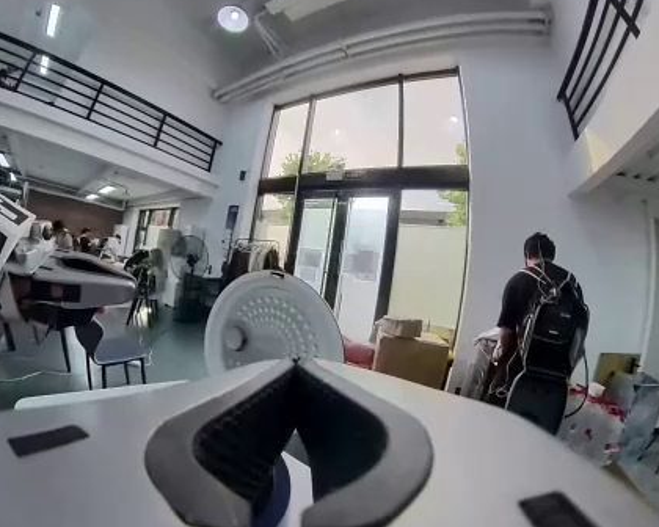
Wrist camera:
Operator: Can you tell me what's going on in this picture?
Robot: A gripper's dark-lined jaws are in front of a white surface in a high-ceilinged room with tall windows, while a person wearing a backpack stands on the right with their back to the camera.
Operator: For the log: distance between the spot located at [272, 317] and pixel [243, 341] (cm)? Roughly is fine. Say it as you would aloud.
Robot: Seven centimetres
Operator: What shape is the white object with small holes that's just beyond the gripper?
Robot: Round, like a disc
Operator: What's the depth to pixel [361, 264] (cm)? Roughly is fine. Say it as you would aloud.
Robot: Three hundred thirty-one centimetres
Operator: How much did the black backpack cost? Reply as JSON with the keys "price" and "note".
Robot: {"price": null, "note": "The photo doesn't show what the backpack cost."}
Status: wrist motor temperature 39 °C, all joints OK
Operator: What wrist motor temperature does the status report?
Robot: The status reports a wrist motor temperature of 39 °C.
